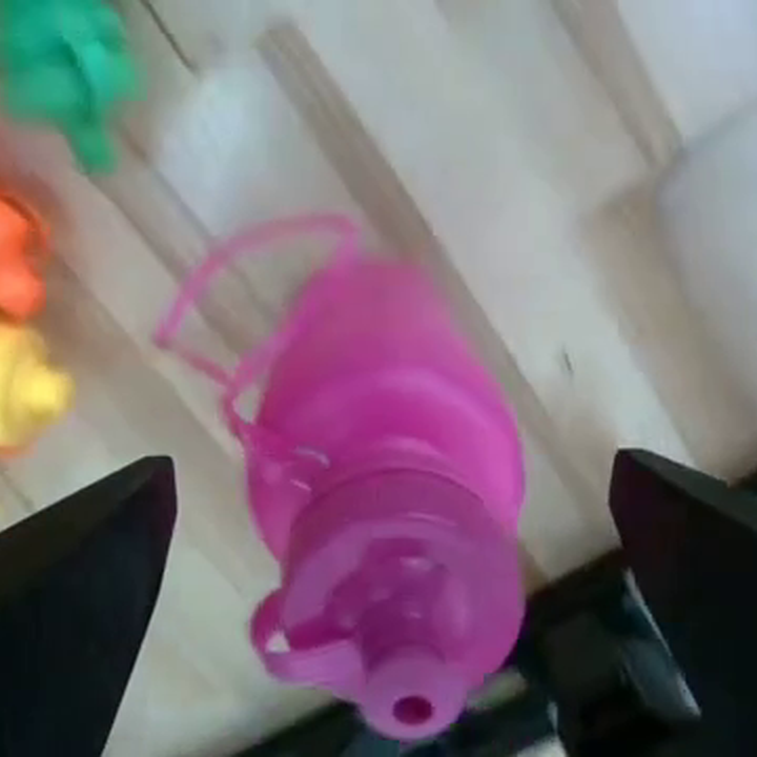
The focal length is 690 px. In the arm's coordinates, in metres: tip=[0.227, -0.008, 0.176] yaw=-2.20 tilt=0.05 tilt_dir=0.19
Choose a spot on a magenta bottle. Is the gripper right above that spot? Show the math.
Magenta bottle: at (379, 438)
Where the gripper would land: (399, 376)
Offset right in the picture ≈ -0.005 m
Offset up in the picture ≈ -0.011 m
Picture right, in the arm's axes = (cos(yaw), sin(yaw)) = (cos(-2.20), sin(-2.20)) = (-0.589, -0.808)
Picture up, in the arm's axes = (-sin(yaw), cos(yaw)) = (0.808, -0.589)
Move = offset right × picture right + offset up × picture up = -0.005 × (-0.589, -0.808) + (-0.011) × (0.808, -0.589) = (-0.006, 0.011) m
Target = tip + move = (0.227, -0.008) + (-0.006, 0.011) = (0.221, 0.003) m
Length of the move = √((-0.006)² + 0.011²) = 0.013 m
Lined up (within 0.02 m)? 0.013 < 0.02, so yes
